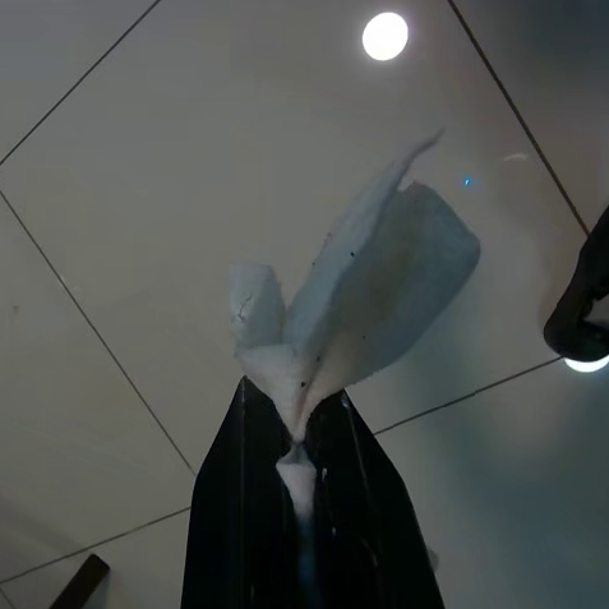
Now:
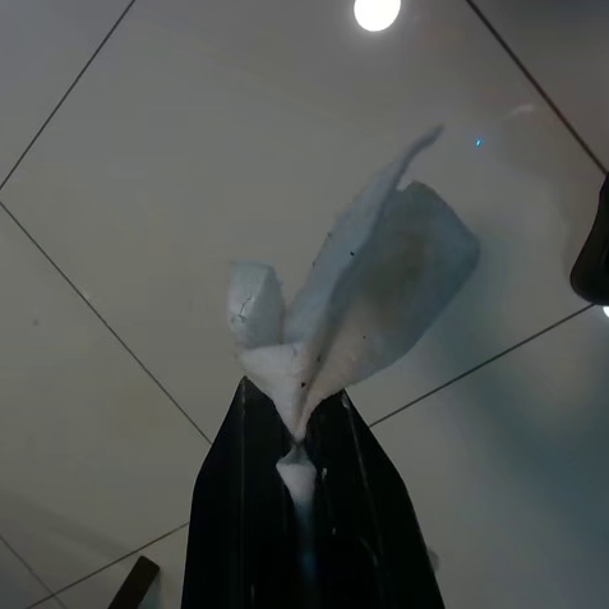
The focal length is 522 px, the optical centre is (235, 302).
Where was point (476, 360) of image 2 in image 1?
[446, 397]
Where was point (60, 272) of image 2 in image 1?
[47, 260]
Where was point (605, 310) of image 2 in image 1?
[571, 364]
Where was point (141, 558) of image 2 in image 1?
[91, 556]
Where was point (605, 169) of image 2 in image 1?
[588, 230]
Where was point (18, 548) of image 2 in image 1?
out of view
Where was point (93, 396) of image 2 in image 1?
[64, 388]
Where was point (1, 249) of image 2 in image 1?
out of view
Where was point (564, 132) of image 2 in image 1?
[554, 189]
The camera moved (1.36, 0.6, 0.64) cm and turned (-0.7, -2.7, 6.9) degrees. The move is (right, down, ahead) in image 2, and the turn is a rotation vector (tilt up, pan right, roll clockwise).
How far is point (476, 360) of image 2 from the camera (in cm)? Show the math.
In image 1: (446, 397)
Lens distortion: small
Without the rotation = (446, 397) rotated by (0.7, 2.7, -6.9) degrees = (485, 364)
Shift in x = 485 - 476 = 9 px, too small to triangulate
Depth ≈ 65.2 cm
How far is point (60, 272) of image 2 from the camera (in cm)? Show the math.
In image 1: (47, 260)
Lens distortion: small
Without the rotation = (47, 260) rotated by (0.7, 2.7, -6.9) degrees = (70, 275)
Shift in x = 70 - 60 = 10 px
Pixels from centre = 70 - 235 = -165 px
Depth = (focal length · move right - pixels from centre · move ahead) / shift = (522 · 1.36 - (-165) · 0.64) / 10 = (709.92 - (-105.6)) / 10 = 815.52 / 10 = 81.6 cm
